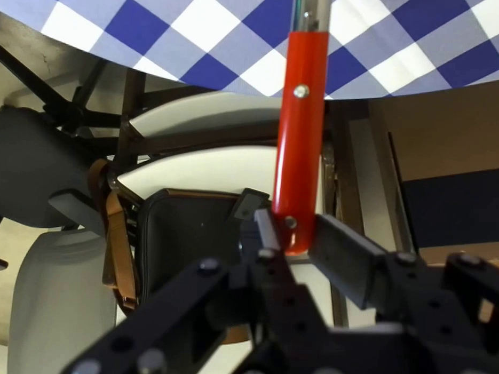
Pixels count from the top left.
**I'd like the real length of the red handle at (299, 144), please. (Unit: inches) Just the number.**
3.5

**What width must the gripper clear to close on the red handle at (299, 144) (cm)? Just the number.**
1.7

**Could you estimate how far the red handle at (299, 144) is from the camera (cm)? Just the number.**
15.5

